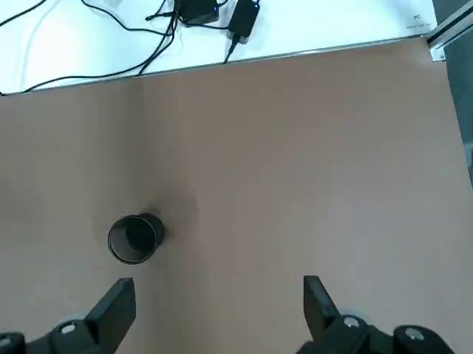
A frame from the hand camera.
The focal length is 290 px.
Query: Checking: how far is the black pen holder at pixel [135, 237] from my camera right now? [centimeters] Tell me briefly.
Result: From the lens, the black pen holder at pixel [135, 237] is about 61.1 centimeters away.
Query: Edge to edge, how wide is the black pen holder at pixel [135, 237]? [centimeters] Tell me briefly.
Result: The width across the black pen holder at pixel [135, 237] works out to 10.8 centimeters.
